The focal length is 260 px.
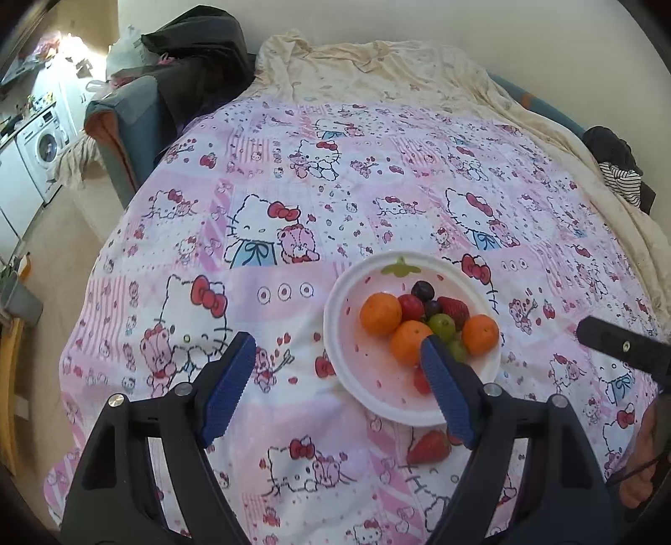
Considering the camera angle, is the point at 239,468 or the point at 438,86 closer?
the point at 239,468

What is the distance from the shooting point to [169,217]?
0.278 meters

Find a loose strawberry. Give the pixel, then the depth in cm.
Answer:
(428,447), 17.7 cm

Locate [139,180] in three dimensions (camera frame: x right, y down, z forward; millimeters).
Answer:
(-344, -153, 331)

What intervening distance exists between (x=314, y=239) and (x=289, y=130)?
1.094ft

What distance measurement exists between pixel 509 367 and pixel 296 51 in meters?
1.440

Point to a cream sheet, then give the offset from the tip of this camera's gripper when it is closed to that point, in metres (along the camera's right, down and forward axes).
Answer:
(378,71), offset (0.199, -0.999, 0.853)

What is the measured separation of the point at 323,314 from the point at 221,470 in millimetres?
183

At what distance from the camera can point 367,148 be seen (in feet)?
1.546

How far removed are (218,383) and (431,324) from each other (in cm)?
21.9

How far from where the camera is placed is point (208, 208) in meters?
0.302

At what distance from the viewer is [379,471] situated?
0.574 ft

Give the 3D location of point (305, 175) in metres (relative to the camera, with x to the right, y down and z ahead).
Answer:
(-0.052, -0.150, 0.395)

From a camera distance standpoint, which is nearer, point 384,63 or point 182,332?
point 182,332

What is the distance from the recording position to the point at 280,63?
2.905 ft

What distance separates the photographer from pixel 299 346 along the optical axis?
0.787 feet

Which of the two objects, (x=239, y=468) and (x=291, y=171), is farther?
(x=291, y=171)

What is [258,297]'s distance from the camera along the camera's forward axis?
258 millimetres

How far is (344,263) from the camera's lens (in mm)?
294

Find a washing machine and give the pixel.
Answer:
(41, 143)
